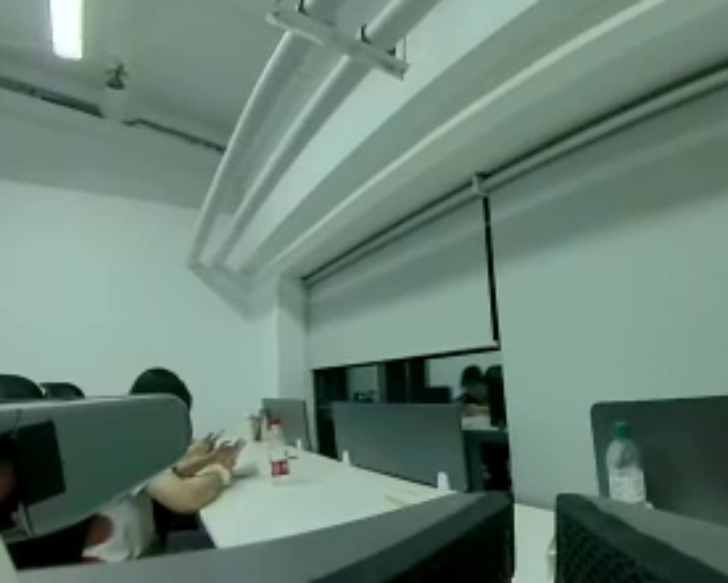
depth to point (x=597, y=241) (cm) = 99.7
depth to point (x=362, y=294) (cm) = 226.9
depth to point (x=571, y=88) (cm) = 91.9
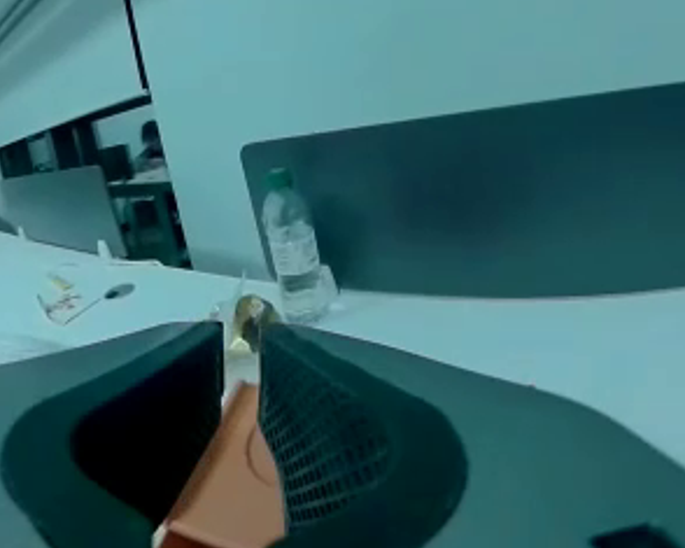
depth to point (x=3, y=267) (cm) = 82.5
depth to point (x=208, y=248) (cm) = 106.2
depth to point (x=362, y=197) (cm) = 49.7
